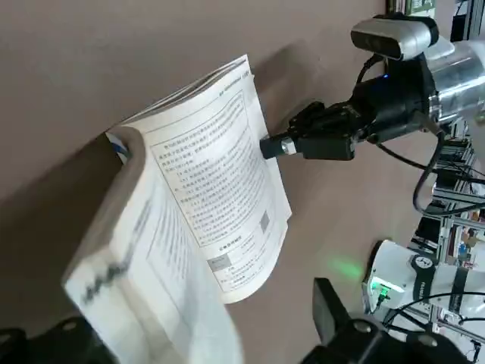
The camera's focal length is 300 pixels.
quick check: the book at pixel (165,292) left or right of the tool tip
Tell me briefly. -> From the hand's current position, the book at pixel (165,292) is to the left.
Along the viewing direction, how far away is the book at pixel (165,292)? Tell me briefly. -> The book at pixel (165,292) has a depth from the camera of 13.0 centimetres.
